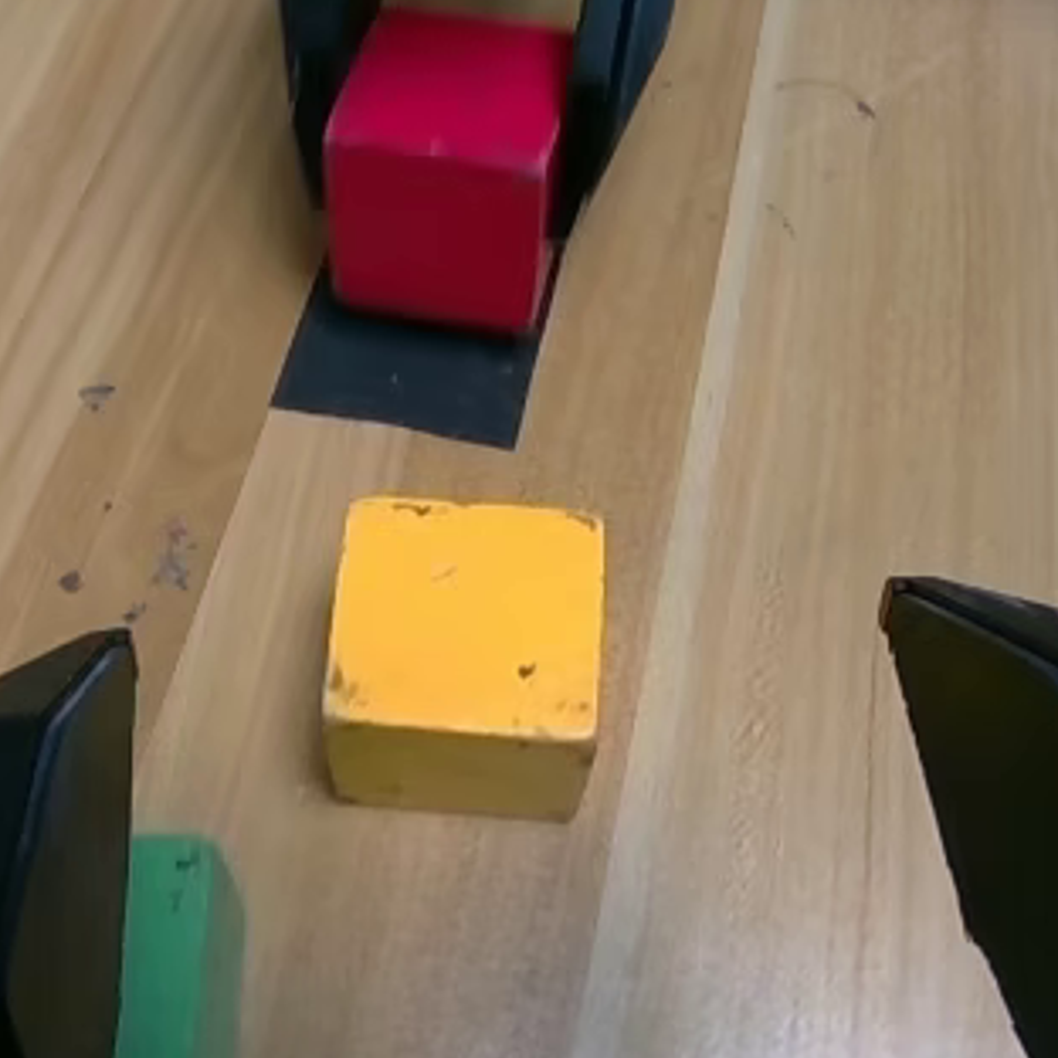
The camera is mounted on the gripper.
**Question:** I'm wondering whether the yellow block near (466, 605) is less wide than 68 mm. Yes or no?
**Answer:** yes

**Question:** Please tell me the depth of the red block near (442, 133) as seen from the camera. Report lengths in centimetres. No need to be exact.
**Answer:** approximately 23 cm

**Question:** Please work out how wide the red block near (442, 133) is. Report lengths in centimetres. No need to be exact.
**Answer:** approximately 4 cm

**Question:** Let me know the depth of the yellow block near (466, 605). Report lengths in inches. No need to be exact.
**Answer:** approximately 8 in

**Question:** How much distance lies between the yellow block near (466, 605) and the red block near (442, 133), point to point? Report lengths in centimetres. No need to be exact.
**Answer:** approximately 9 cm

